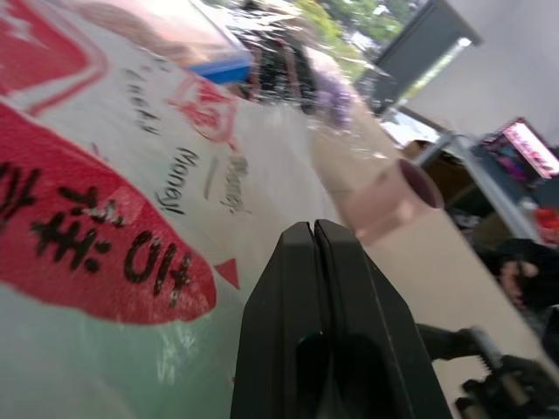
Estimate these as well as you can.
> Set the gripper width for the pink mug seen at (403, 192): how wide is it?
6.3 cm.
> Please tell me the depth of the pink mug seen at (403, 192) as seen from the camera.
36.9 cm.
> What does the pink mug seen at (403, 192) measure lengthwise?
11.4 cm.
